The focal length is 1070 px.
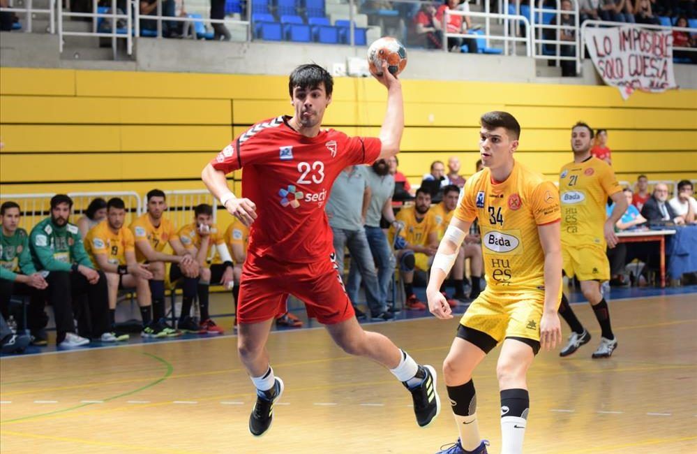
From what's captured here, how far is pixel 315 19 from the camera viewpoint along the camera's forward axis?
55.2 ft

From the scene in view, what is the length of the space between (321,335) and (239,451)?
17.3 feet

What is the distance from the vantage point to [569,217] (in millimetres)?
9414

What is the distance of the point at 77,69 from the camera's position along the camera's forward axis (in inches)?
587

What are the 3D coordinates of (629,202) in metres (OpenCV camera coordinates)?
(4.32, -0.37, 16.38)

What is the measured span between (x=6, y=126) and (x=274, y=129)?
9.86 meters

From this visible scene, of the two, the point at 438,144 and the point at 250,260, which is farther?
the point at 438,144

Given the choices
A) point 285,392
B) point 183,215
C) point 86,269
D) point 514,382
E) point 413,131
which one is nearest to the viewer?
point 514,382

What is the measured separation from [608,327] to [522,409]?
459 centimetres

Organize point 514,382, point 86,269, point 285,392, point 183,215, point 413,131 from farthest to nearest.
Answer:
point 413,131 → point 183,215 → point 86,269 → point 285,392 → point 514,382

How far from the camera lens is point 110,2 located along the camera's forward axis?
15781 mm

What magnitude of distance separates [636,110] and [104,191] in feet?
35.6

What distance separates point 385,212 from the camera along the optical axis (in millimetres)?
13594

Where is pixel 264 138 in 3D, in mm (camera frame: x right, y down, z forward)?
(-431, -454, 5488)

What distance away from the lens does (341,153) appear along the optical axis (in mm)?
5676

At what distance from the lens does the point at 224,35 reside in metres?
16.3

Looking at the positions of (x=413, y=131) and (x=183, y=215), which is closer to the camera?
(x=183, y=215)

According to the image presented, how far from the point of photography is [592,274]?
362 inches

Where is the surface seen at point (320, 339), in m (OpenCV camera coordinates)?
(-0.29, 1.17, 11.11)

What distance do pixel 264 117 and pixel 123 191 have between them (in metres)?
2.66

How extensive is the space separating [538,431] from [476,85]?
1276cm

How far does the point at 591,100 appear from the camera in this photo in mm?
20109
